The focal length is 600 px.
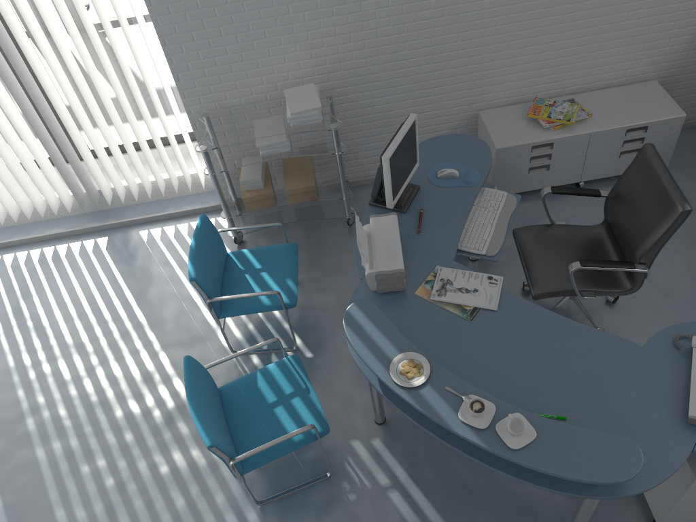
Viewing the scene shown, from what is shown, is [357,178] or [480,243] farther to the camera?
[357,178]

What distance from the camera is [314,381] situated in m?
3.42

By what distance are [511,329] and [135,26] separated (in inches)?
125

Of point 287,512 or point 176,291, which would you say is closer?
point 287,512

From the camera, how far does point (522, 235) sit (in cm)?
337

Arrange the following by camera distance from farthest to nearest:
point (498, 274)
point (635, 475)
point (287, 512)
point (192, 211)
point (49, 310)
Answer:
point (192, 211) > point (49, 310) > point (498, 274) > point (287, 512) > point (635, 475)

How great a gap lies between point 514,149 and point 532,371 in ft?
6.10

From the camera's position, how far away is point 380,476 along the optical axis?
3.01 meters

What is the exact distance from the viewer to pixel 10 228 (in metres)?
4.64

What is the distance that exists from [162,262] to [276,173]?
101 centimetres

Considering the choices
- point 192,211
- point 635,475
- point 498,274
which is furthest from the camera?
point 192,211

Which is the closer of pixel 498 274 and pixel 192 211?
pixel 498 274

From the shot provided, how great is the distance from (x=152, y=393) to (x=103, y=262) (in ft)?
4.06

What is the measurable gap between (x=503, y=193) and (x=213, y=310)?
1.69 m

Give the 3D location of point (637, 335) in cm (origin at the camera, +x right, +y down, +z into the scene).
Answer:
(162, 42, 337)

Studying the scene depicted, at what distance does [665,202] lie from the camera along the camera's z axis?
2.81 metres

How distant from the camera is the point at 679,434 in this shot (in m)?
2.21

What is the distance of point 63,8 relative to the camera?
3.44 metres

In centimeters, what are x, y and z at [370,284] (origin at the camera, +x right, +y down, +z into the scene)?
(11, 11, 278)

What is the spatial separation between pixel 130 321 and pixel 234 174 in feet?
4.08

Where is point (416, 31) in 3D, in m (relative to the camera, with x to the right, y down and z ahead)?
(0.42, -1.40, 3.69)

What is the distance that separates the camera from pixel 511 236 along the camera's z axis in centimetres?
397

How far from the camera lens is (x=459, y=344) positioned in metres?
2.58
